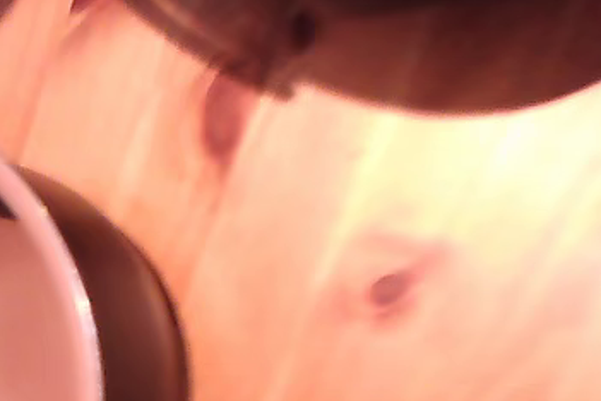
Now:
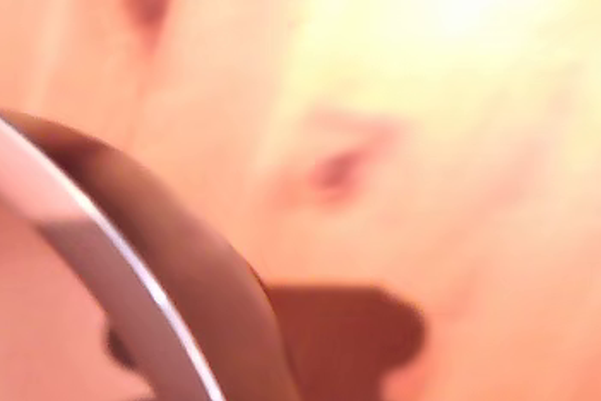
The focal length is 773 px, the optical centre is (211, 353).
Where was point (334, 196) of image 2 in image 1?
[389, 313]
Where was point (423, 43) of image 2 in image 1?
[477, 173]
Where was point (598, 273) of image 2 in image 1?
out of view
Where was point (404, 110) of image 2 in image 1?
[459, 234]
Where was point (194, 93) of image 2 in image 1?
[258, 215]
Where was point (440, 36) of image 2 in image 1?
[494, 167]
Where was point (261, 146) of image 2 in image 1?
[319, 264]
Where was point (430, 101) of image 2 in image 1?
[485, 226]
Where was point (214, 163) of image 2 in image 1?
[274, 279]
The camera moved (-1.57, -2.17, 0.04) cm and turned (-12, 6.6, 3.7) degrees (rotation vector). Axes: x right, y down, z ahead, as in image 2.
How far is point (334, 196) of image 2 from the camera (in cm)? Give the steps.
Match in image 1: (389, 313)
Lens distortion: small
Corrected for the turn = (389, 313) rotated by (12, -6.6, -3.7) degrees = (293, 140)
Disparity in y = 140 - 196 = -56 px
Pixels from centre = 140 - 353 = -213 px
Depth = (focal length * move down - pixels from centre * move ahead) / disparity = (773 * (-2.17) - (-213) * 0.04) / (-56) = (-1677.41 - (-8.52)) / (-56) = -1668.89 / (-56) = 29.8 cm
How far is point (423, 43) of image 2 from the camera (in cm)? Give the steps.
Match in image 1: (477, 173)
Lens distortion: small
Corrected for the turn = (477, 173) rotated by (12, -6.6, -3.7) degrees = (379, -15)
Disparity in y = -15 - 43 = -58 px
Pixels from centre = -15 - 353 = -368 px
Depth = (focal length * move down - pixels from centre * move ahead) / disparity = (773 * (-2.17) - (-368) * 0.04) / (-58) = (-1677.41 - (-14.72)) / (-58) = -1662.69 / (-58) = 28.7 cm
